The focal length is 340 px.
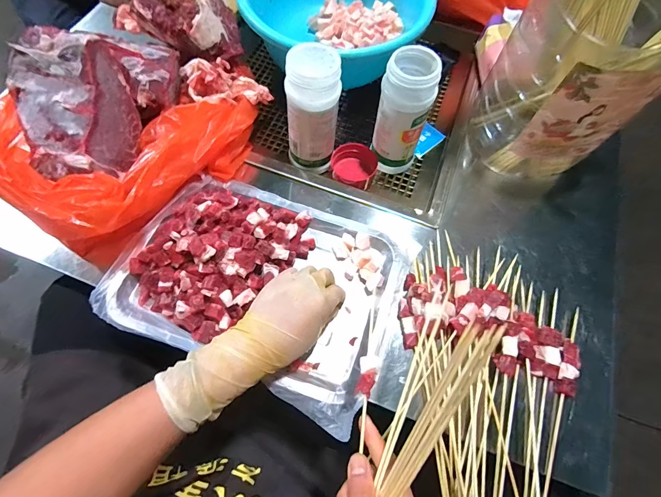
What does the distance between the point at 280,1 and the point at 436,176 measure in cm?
39.2

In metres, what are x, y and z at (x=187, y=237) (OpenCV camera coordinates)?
(-0.156, -0.012, 0.367)

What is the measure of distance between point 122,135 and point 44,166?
0.368 feet

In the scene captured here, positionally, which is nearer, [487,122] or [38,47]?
[38,47]

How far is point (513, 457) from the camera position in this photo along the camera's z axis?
345 millimetres

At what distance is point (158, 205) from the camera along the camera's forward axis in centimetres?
40.3

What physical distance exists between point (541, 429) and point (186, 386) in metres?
0.35

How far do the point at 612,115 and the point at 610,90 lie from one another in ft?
0.15

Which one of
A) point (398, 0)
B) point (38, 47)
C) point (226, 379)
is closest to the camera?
point (226, 379)

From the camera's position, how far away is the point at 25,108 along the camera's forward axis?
388mm

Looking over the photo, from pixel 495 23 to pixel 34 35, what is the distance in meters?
0.60

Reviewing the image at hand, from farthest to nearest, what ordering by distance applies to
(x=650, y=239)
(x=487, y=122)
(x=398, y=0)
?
(x=650, y=239) → (x=398, y=0) → (x=487, y=122)

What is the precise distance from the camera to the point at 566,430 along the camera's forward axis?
352mm

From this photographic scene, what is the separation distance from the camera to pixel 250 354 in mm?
291

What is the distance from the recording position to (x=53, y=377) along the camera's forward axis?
38.2 centimetres

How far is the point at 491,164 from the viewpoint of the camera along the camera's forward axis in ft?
1.57

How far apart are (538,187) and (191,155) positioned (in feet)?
1.54

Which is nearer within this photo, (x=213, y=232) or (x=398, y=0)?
(x=213, y=232)

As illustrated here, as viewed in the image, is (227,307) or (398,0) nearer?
(227,307)

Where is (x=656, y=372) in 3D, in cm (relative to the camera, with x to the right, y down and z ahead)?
(98.7, 37.5, 101.7)

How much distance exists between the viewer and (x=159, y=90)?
405 mm

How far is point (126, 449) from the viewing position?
0.25m

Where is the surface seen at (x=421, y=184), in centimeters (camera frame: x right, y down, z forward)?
(13.4, -9.4, 49.4)
